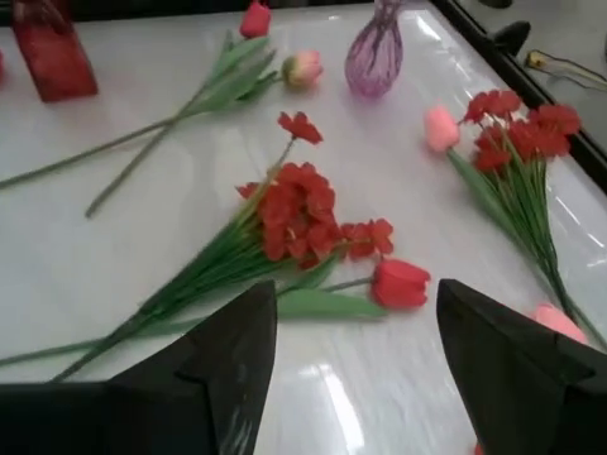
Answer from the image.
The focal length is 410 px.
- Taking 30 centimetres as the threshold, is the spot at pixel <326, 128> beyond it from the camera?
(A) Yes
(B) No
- A
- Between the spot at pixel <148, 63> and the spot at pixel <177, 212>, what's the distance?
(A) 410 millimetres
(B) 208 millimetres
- B
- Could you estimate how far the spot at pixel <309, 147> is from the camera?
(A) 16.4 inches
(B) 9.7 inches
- A
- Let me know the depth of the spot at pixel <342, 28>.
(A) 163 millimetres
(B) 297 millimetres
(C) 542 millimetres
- C
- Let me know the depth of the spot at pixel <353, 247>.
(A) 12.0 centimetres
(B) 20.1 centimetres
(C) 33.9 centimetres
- C
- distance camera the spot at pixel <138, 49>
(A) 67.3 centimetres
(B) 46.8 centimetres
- B
